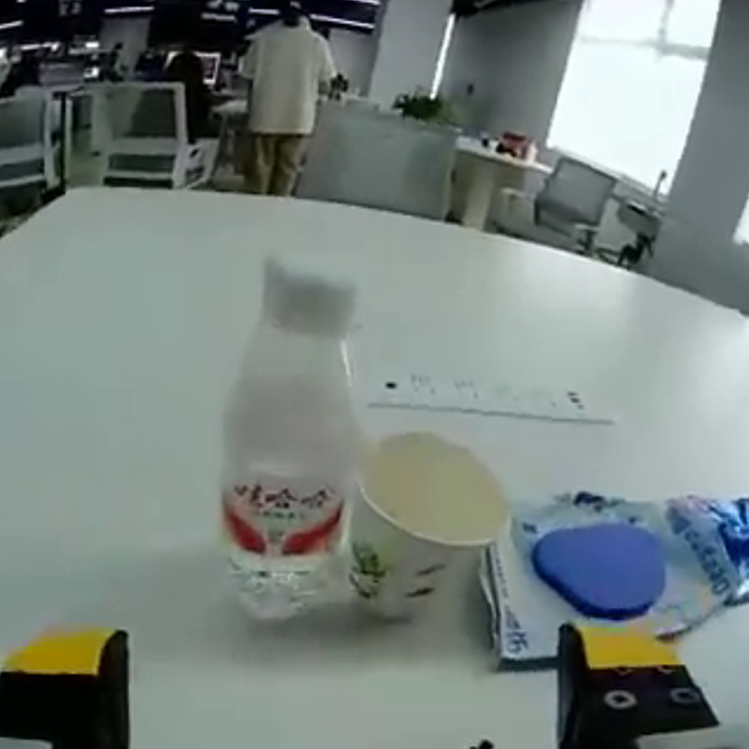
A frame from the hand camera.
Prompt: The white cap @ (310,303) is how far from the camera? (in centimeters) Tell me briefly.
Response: Depth: 14.2 cm.

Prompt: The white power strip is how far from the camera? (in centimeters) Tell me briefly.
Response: Depth: 41.7 cm.

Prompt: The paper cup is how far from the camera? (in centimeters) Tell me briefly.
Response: Depth: 21.9 cm.

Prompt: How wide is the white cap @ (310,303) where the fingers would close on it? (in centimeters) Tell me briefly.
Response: Best guess: 1.8 cm.

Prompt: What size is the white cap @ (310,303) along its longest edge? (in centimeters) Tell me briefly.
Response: Approximately 2.8 cm.

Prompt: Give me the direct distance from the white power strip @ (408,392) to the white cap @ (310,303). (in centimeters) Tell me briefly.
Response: Roughly 28.3 cm in a straight line.

